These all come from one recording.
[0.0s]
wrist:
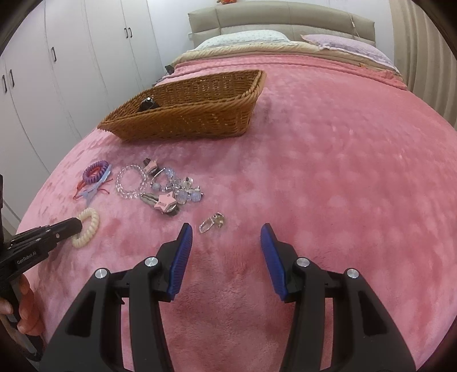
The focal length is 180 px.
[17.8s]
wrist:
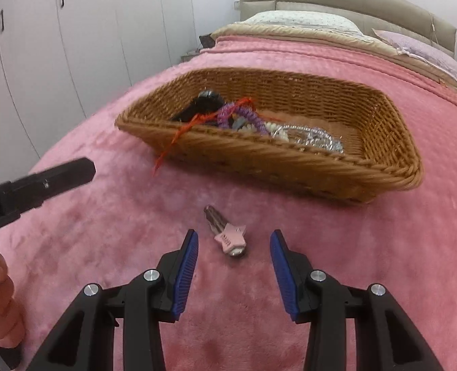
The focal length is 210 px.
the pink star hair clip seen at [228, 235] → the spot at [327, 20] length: 122.6 cm
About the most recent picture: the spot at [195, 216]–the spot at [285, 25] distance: 113.4 cm
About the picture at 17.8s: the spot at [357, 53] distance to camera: 71.6 cm
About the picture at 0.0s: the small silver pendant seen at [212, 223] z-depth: 14.2 cm
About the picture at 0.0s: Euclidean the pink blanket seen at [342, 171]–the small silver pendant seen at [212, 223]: 14.4 cm
